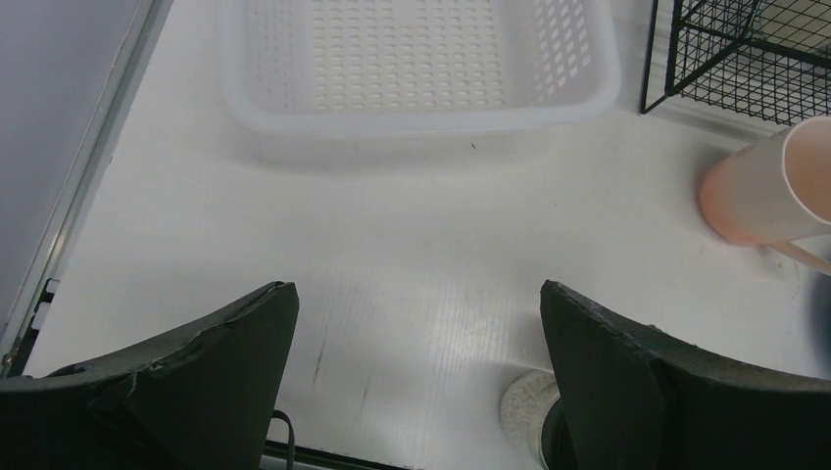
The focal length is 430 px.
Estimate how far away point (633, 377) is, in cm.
8.3
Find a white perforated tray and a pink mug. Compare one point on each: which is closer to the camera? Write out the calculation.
White perforated tray: at (344, 68), depth ~ 37.8 cm
Pink mug: at (765, 188), depth ~ 31.8 cm
Comparison: 31.8 < 37.8
Answer: pink mug
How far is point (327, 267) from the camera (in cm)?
34.7
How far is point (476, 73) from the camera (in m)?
0.390
